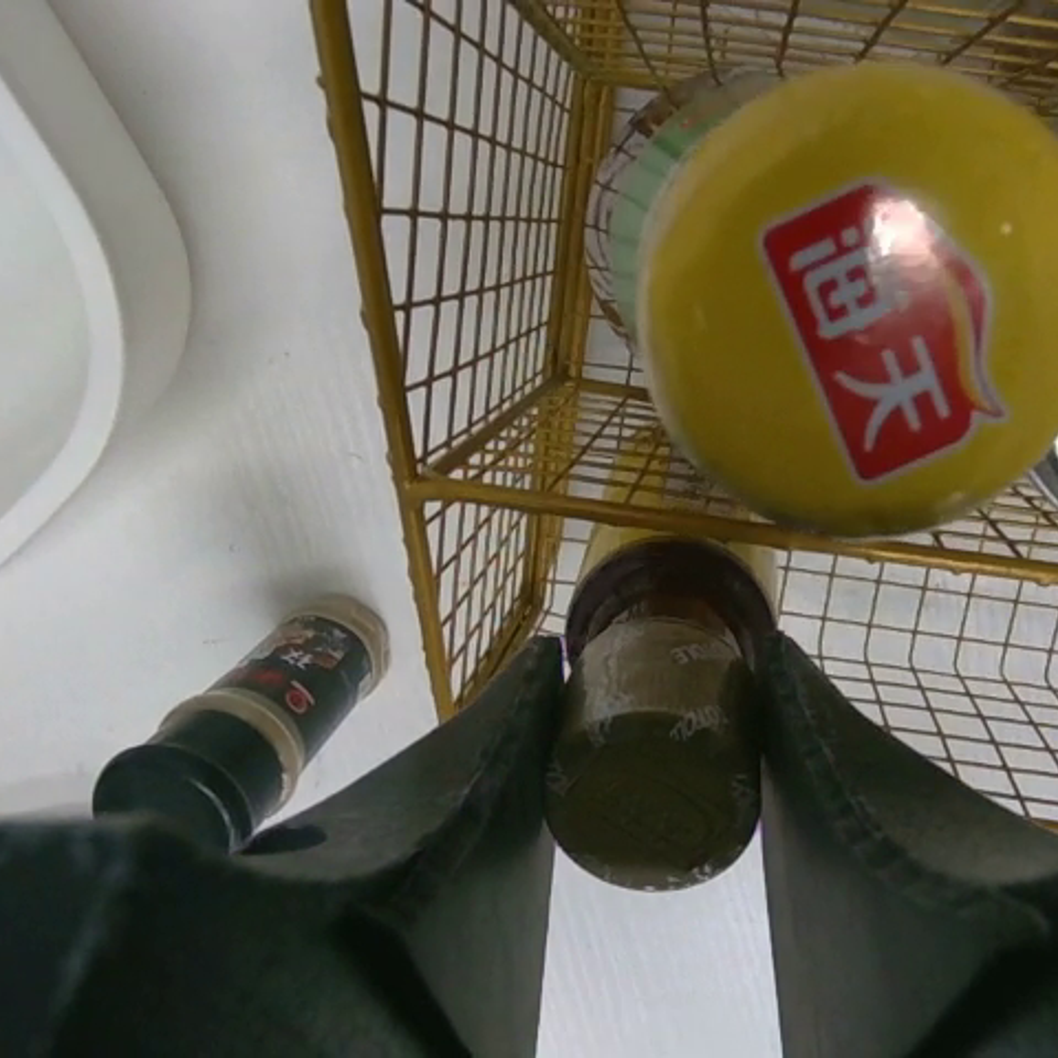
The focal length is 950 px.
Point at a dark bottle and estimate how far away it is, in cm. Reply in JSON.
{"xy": [212, 772], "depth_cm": 23.4}
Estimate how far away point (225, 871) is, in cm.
4.0
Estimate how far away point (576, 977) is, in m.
0.38
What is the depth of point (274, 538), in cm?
32.6
